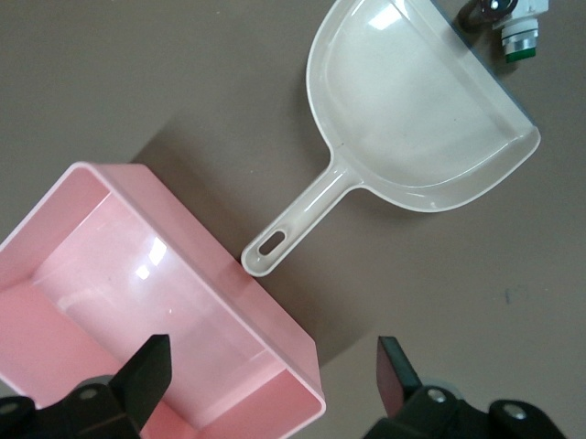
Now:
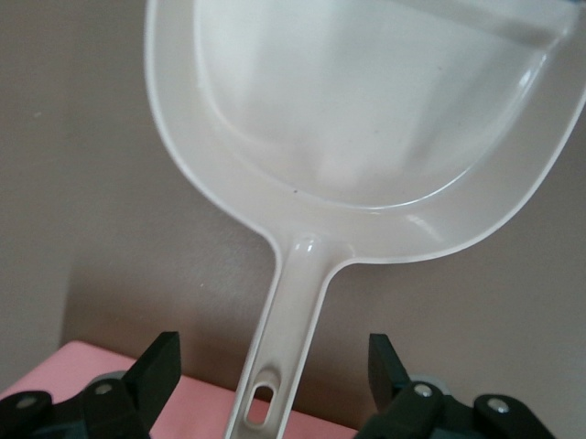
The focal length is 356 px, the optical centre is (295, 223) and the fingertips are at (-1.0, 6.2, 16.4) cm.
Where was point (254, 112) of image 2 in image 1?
[345, 86]
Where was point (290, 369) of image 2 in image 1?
[300, 234]
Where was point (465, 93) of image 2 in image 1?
[460, 140]
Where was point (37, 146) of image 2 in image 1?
[203, 30]
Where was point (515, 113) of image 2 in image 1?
[478, 166]
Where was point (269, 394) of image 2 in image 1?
[280, 239]
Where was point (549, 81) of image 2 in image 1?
[502, 156]
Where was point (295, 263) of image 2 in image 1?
[331, 178]
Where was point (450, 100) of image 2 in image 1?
[451, 140]
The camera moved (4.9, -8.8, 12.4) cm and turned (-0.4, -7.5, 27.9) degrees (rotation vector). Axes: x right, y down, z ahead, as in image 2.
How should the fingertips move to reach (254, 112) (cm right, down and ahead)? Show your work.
In image 1: (345, 86)
Lens distortion: small
With the camera's turn undone = (345, 86) rotated by (0.4, 7.5, -27.9) degrees = (319, 62)
Shift in x = 319 - 254 = 65 px
Pixels from centre = 319 - 295 = 24 px
Depth = (focal length * move right - pixels from centre * move ahead) / shift = (356 * 4.9 - 24 * 12.4) / 65 = (1744.4 - 297.6) / 65 = 1446.8 / 65 = 22.3 cm
Right of the camera = (x - centre x) * depth / focal length = (254 - 295) * 22.3 / 356 = -2.6 cm
Down from the camera = (y - centre y) * depth / focal length = (112 - 223) * 22.3 / 356 = -7.0 cm
From the fingertips = (right, down, depth) - fingertips = (-2.6, -7.0, 22.3) - (-1.0, 6.2, 16.4) = (-1.6, -13.2, 5.9) cm
Between the fingers? no
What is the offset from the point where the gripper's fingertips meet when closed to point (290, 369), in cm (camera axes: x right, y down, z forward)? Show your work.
In image 1: (300, 234)
Lens distortion: small
With the camera's turn undone = (300, 234) rotated by (0.4, 7.5, -27.9) degrees = (349, 217)
Shift in y = 217 - 369 = -152 px
Pixels from centre = 217 - 223 = -6 px
Depth = (focal length * move down - pixels from centre * move ahead) / shift = (356 * (-8.8) - (-6) * 12.4) / (-152) = (-3132.8 - (-74.4)) / (-152) = -3058.4 / (-152) = 20.1 cm
Right of the camera = (x - centre x) * depth / focal length = (290 - 295) * 20.1 / 356 = -0.3 cm
Down from the camera = (y - centre y) * depth / focal length = (369 - 223) * 20.1 / 356 = 8.2 cm
From the fingertips = (right, down, depth) - fingertips = (-0.3, 8.2, 20.1) - (-1.0, 6.2, 16.4) = (0.7, 2.0, 3.7) cm
Between the fingers? no
